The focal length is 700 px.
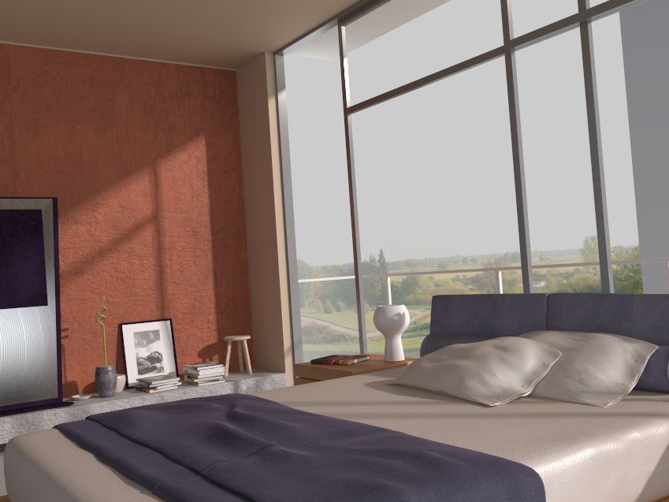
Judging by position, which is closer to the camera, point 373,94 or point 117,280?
point 117,280

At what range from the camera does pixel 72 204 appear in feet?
19.1

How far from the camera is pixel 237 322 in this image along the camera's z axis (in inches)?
260

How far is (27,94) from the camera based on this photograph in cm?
568

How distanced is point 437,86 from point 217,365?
1878cm

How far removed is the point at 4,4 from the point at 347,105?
2.57 meters

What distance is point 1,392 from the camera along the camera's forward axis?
16.4 ft

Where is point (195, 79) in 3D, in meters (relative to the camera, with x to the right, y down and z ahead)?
(-1.30, -1.60, 6.51)

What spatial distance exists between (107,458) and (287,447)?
598 millimetres

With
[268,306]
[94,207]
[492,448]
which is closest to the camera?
[492,448]

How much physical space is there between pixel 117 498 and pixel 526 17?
2354 cm

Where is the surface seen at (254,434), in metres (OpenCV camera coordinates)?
(-0.27, 0.62, 2.38)

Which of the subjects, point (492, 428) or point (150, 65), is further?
point (150, 65)

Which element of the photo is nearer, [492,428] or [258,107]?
[492,428]

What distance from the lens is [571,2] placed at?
2269cm

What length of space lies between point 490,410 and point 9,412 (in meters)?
3.83

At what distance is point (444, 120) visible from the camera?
2298cm

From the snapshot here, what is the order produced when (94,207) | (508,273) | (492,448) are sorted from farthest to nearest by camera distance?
(508,273) → (94,207) → (492,448)

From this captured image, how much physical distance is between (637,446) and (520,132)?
2275 millimetres

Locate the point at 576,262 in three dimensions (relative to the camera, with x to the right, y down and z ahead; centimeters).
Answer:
(779, 35, 2248)

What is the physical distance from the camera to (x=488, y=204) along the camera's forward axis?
22779 mm

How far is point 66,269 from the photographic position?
18.9 feet

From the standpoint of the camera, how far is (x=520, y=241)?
13.4 ft
